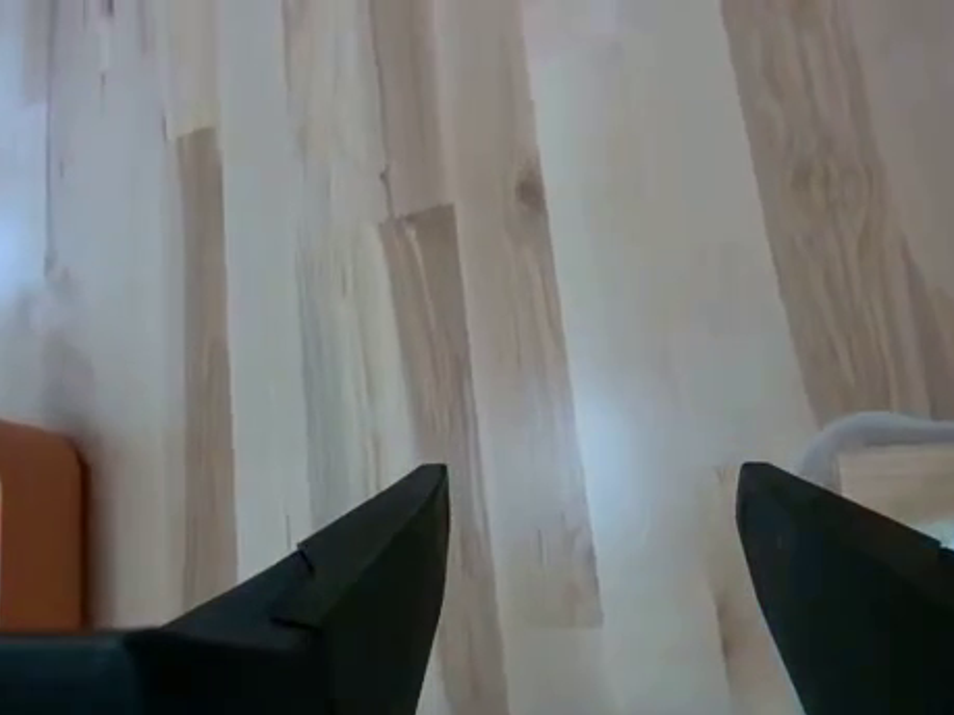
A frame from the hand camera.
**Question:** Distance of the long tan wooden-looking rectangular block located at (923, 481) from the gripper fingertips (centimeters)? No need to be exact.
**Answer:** 14 cm

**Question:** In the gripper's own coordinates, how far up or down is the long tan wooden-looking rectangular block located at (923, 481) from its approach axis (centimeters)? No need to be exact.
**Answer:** down 4 cm

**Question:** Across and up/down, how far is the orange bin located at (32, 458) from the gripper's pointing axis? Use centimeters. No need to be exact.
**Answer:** left 26 cm, down 9 cm

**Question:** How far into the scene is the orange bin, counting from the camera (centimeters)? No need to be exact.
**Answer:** 33 cm

